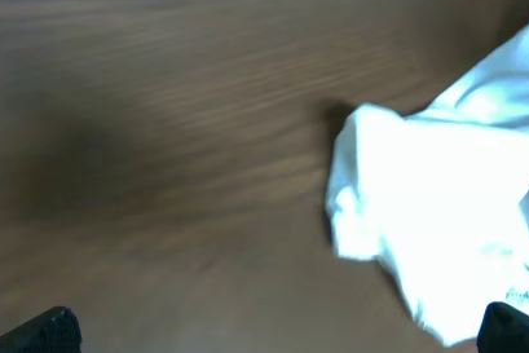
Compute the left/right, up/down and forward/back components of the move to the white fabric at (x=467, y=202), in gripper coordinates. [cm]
Right by 16.3cm, down by 9.8cm, forward by 23.2cm.
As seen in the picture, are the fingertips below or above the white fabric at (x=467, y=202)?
Below.
